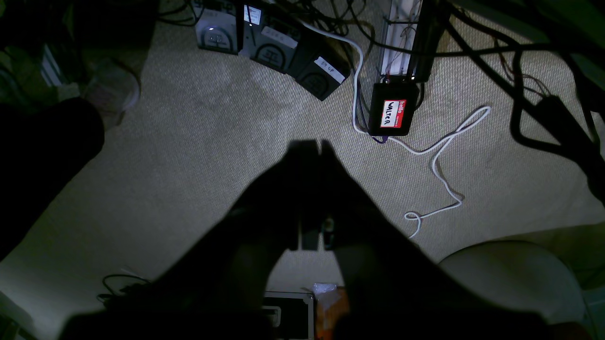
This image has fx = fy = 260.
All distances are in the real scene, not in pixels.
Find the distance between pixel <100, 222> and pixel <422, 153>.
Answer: around 131.0 centimetres
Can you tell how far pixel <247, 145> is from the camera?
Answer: around 79.5 centimetres
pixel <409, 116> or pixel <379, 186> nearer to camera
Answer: pixel <409, 116>
